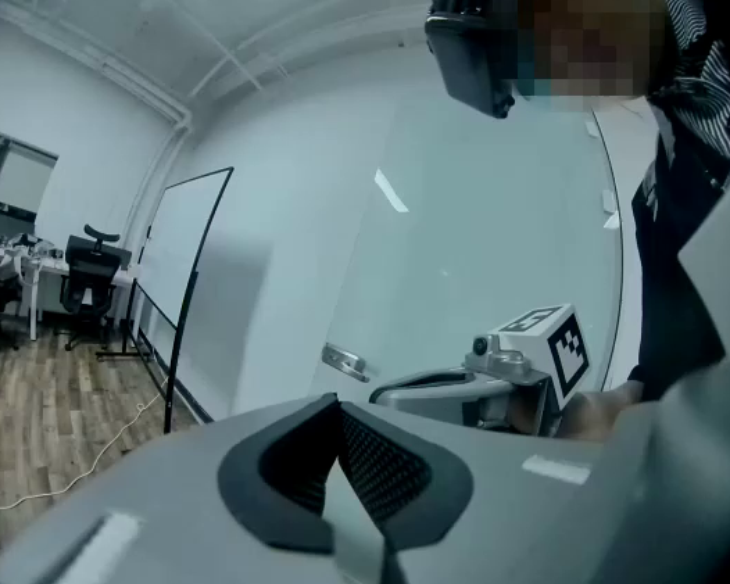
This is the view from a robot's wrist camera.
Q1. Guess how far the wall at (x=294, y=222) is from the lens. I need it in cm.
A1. 131.1 cm.

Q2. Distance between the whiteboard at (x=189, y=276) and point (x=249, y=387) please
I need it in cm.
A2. 71.7 cm.

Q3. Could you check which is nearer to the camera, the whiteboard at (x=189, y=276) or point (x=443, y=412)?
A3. Point (x=443, y=412).

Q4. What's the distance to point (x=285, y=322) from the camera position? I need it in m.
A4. 1.105 m.

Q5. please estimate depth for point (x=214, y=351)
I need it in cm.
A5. 117.8 cm.

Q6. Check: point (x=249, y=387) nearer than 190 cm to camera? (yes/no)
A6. Yes.

